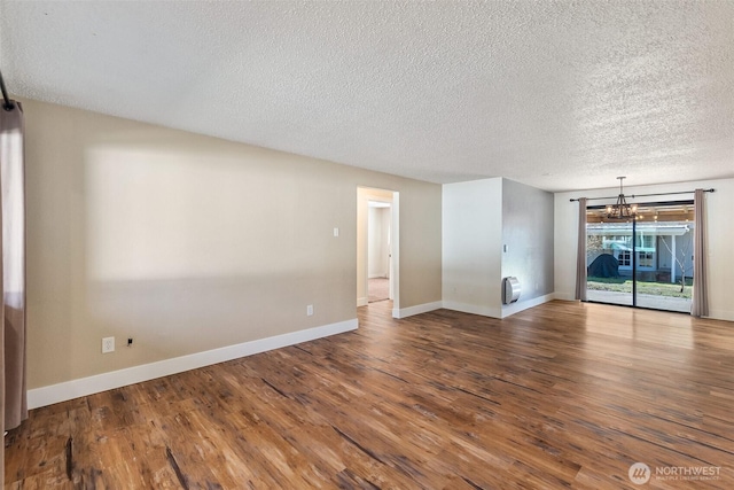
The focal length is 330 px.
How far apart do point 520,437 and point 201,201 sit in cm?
341

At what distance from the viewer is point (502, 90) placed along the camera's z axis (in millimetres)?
2314

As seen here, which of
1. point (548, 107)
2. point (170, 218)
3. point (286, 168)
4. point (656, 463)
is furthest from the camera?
point (286, 168)

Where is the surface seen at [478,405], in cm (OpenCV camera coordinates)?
(88, 127, 263)

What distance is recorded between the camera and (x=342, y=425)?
2.36 meters

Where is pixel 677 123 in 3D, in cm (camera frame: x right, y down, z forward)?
(270, -106, 290)

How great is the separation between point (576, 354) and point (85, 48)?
16.4 ft

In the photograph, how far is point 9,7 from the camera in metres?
1.54

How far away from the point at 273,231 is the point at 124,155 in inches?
61.4

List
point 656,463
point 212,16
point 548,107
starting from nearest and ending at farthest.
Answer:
point 212,16 → point 656,463 → point 548,107

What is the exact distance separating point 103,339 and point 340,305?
259 cm

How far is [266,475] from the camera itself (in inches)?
73.5

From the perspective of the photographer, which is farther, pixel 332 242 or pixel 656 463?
pixel 332 242

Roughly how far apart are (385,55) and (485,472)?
8.01 feet

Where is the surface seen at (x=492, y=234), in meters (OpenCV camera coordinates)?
(2.09, -0.17, 5.55)

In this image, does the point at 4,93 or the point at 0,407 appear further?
the point at 4,93

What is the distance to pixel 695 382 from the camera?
3.04 meters

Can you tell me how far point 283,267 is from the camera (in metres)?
4.01

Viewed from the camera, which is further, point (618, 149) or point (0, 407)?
point (618, 149)

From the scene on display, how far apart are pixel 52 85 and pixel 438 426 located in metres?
3.60

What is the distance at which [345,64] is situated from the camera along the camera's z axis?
202 centimetres

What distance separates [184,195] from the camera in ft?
10.8

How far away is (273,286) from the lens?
392 centimetres
